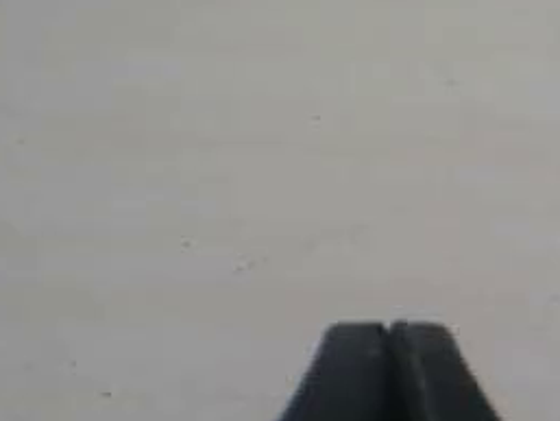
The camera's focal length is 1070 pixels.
deeper object, the point at [31, 227] vs the point at [341, 97] = The point at [341, 97]
deeper object, the point at [371, 238] vs the point at [218, 40] = The point at [218, 40]
distance the point at [341, 97] to the point at [218, 40] = 71 millimetres
the point at [229, 153] camera distance = 439 millimetres
depth at the point at [336, 125] = 457 millimetres
the point at [554, 140] camera range = 456 millimetres
the point at [229, 153] → the point at [31, 227] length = 84 millimetres
Distance (the point at [371, 238], the point at [554, 140]) = 108 millimetres
